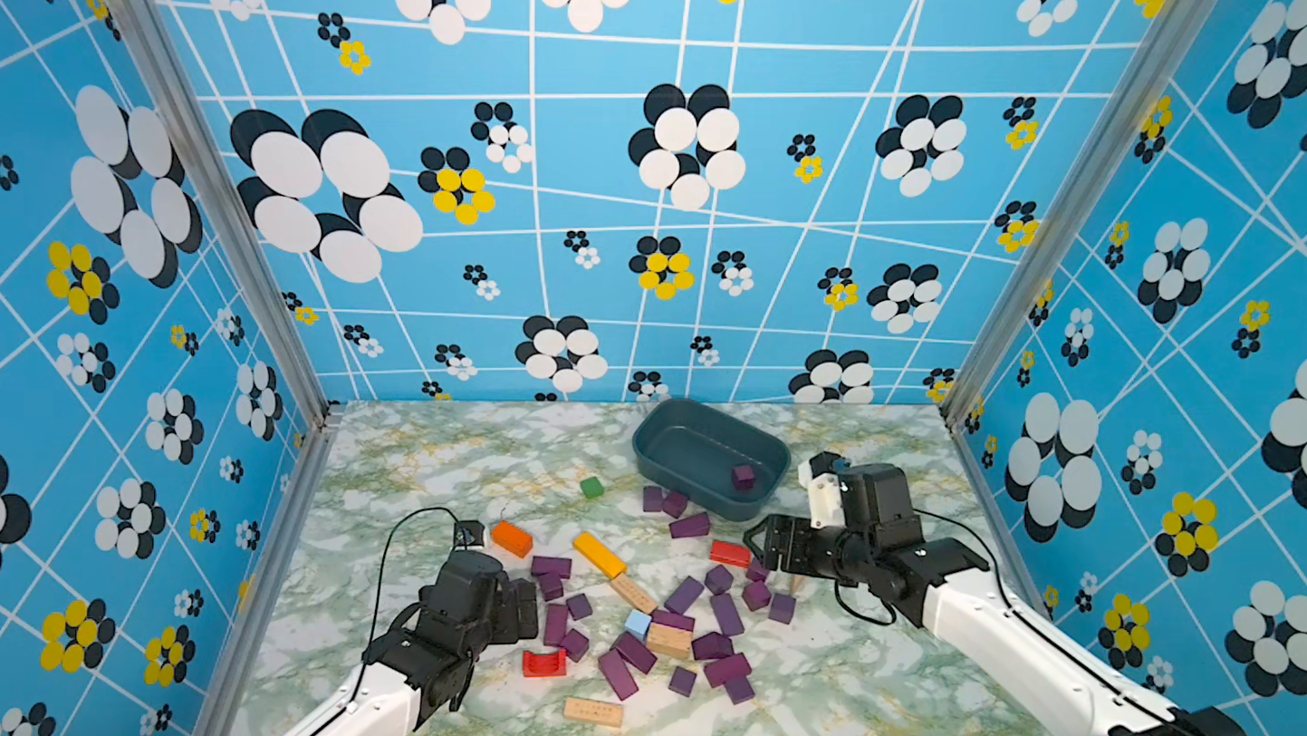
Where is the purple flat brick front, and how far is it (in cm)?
(717, 671), 91.7 cm
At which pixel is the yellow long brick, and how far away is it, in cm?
(599, 555), 103.0 cm
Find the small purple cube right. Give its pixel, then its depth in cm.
(738, 689), 89.4 cm
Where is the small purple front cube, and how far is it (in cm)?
(681, 682), 89.9 cm
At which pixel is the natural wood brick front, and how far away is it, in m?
(583, 709), 0.871 m
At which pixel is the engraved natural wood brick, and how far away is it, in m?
(629, 592), 0.976 m
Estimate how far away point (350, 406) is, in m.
1.24
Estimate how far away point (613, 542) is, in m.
1.05
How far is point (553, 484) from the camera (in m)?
1.12
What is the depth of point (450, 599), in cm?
65.1
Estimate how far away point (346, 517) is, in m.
1.08
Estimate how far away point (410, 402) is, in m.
1.24
